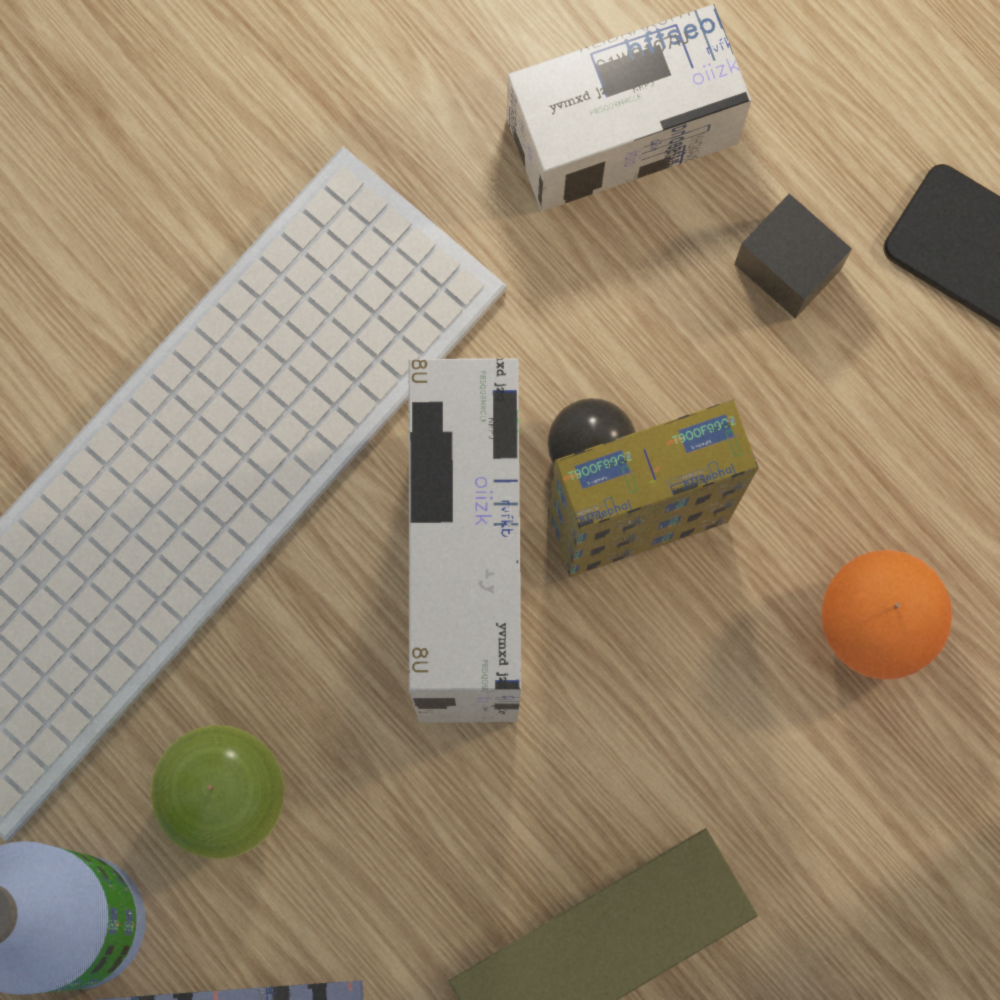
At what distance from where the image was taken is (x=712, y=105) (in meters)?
1.50

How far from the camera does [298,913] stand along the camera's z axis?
1.51 m

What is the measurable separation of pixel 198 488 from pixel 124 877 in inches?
8.96

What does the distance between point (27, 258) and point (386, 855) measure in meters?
0.41

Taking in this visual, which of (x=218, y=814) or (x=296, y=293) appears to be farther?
(x=296, y=293)

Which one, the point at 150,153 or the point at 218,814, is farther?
the point at 150,153

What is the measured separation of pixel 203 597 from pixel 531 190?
31.3 centimetres

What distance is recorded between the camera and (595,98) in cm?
150.2

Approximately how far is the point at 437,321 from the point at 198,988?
40.9 cm

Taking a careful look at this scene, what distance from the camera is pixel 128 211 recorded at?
5.170 ft

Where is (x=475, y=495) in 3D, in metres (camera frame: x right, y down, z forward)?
(-0.013, -0.002, 1.351)

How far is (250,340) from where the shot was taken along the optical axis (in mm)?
1545

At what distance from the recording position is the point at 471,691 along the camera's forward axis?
1344mm

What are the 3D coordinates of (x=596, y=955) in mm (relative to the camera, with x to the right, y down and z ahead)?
(52, 245, 1416)

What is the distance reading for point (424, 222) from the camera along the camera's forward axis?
156.1 cm

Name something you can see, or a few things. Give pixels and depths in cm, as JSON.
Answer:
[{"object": "box", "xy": [627, 107], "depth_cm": 150.1}]

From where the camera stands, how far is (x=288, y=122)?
158.6 cm

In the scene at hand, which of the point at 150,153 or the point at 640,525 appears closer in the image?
the point at 640,525
